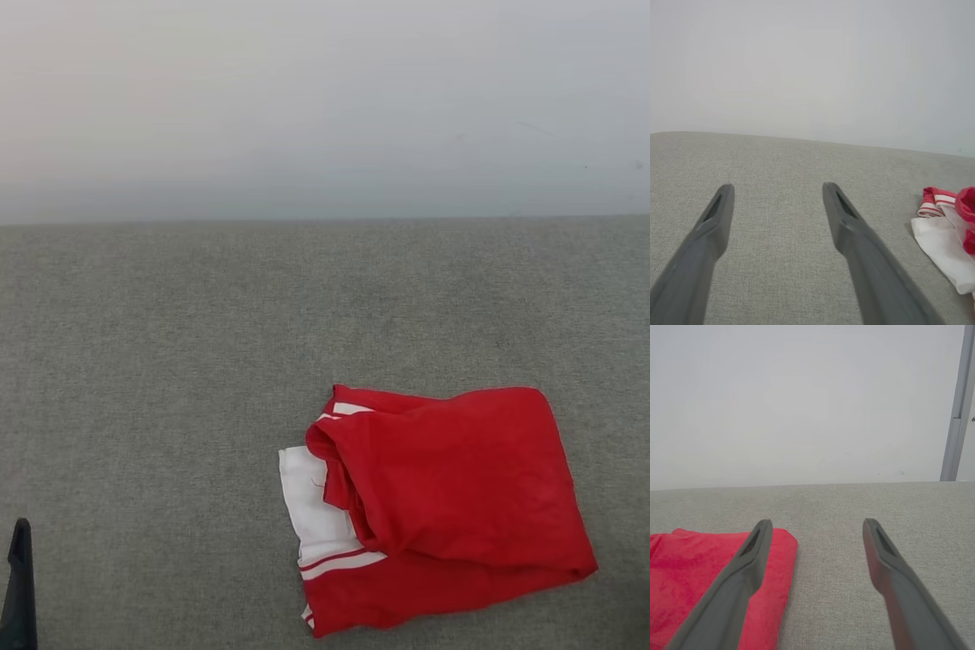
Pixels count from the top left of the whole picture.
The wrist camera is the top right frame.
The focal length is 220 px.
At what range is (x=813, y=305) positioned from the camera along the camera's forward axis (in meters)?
0.200

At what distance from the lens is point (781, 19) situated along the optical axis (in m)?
0.488

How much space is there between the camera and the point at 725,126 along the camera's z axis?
1.999ft

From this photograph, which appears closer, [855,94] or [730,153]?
[730,153]

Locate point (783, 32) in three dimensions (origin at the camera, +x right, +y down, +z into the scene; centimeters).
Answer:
(-6.7, -30.8, 50.4)

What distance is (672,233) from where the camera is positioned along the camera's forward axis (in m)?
0.229

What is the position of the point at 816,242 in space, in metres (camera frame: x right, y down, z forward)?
(0.004, 0.088, 0.248)

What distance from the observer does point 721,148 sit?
40.2 centimetres

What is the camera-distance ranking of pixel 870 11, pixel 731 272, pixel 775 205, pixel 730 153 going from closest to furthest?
1. pixel 731 272
2. pixel 775 205
3. pixel 730 153
4. pixel 870 11

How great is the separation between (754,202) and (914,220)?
0.638ft

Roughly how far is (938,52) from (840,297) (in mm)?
635

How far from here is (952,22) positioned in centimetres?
55.9

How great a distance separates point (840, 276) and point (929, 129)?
0.641 m

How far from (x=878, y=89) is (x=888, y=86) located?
0.026 meters

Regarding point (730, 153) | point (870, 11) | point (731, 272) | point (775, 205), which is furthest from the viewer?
point (870, 11)

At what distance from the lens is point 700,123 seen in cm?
59.2

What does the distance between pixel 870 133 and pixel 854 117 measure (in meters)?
0.080

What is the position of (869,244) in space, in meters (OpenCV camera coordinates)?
(0.016, 0.024, 0.069)

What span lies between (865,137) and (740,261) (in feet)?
1.869

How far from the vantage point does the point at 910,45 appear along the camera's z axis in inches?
22.59

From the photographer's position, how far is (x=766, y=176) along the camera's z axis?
1.091 feet

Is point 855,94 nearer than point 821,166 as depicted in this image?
No

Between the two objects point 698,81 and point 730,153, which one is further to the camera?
point 698,81
